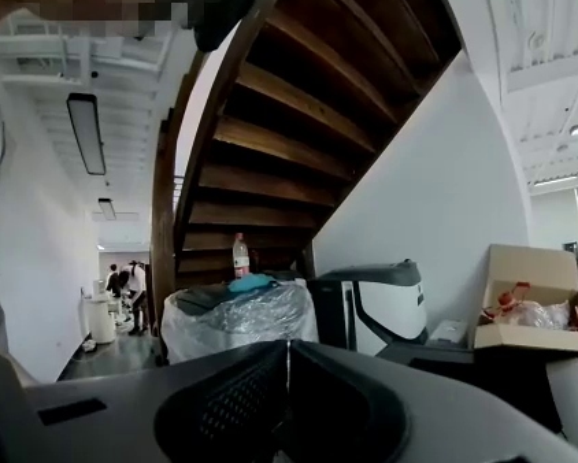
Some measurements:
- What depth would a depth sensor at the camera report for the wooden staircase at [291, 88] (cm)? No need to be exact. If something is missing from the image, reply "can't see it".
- 95 cm
